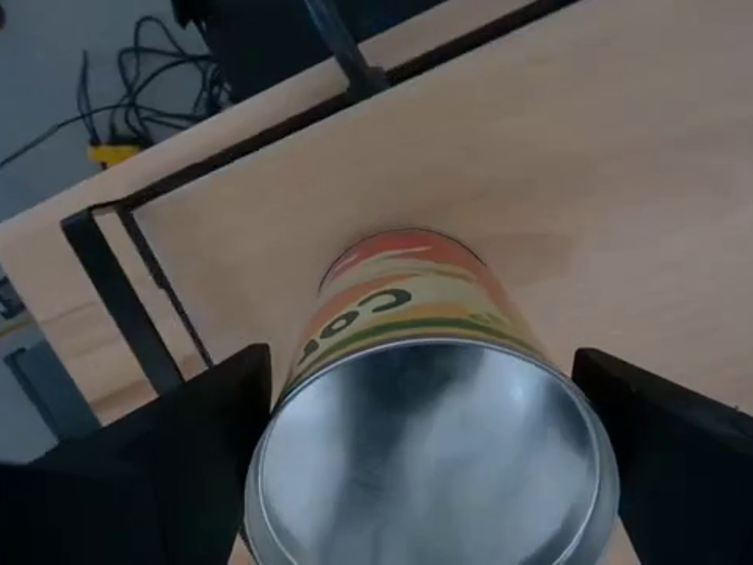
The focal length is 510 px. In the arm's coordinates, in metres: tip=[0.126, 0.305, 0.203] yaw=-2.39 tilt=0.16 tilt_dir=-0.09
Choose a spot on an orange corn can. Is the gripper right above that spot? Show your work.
Orange corn can: at (422, 416)
Spot straight below the gripper: (434, 376)
Gap right in the image ~ -0.002 m
Gap up in the image ~ 0.001 m
Image right, in the arm's axes = (cos(yaw), sin(yaw)) = (cos(-2.39), sin(-2.39)) = (-0.731, -0.683)
Image up, in the arm's axes = (-sin(yaw), cos(yaw)) = (0.683, -0.731)
Move = gap right * image right + gap up * image up = -0.002 * (-0.731, -0.683) + 0.001 * (0.683, -0.731) = (0.002, 0.001) m
Target = tip + move = (0.126, 0.305) + (0.002, 0.001) = (0.128, 0.306) m
Distance to move = sqrt(0.002**2 + 0.001**2) = 0.002 m
Lined up (within 0.02 m)? 0.002 < 0.02, so yes
